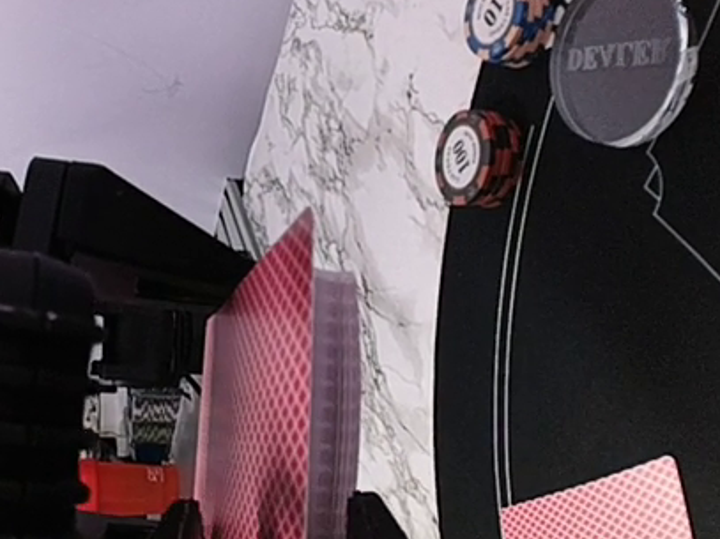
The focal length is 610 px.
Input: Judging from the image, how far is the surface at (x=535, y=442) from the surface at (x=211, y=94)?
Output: 51.8 cm
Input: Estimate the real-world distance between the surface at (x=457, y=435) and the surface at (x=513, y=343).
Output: 5.5 cm
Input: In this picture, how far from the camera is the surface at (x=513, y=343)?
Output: 23.8 cm
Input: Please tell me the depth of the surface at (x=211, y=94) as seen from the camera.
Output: 61.5 cm
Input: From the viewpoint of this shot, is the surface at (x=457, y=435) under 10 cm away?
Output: No
